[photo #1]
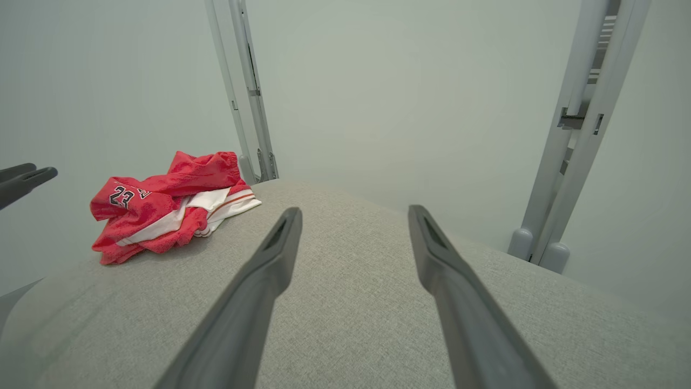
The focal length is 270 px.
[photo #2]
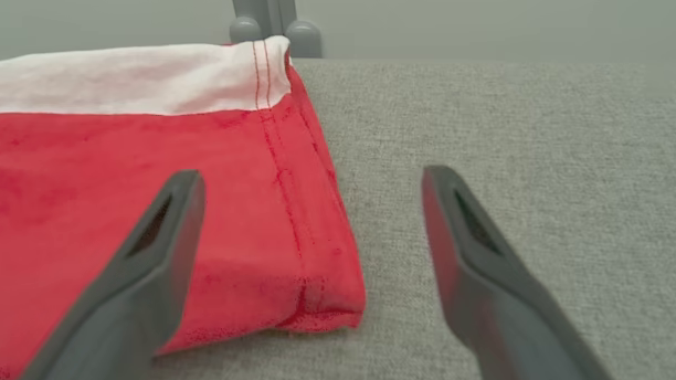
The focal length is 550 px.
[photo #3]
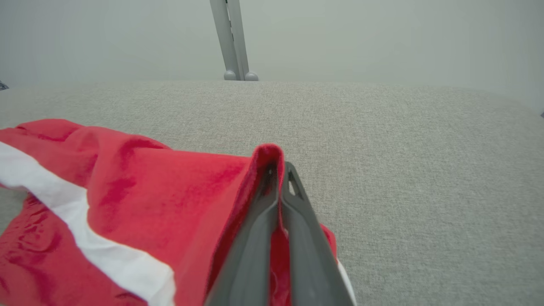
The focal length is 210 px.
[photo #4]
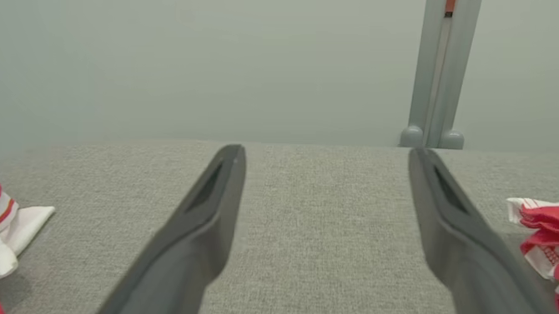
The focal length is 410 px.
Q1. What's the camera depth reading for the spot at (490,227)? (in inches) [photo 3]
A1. About 6.0 inches

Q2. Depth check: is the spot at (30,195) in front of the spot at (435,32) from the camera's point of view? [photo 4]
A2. Yes

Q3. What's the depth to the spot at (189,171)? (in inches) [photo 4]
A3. About 14.5 inches

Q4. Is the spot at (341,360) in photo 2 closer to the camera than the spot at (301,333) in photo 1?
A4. Yes

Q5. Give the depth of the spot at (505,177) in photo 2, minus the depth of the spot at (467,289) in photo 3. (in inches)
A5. 3.3 inches

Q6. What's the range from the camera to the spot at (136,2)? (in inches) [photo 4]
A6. About 25.0 inches

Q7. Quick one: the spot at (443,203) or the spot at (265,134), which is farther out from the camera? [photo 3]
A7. The spot at (265,134)

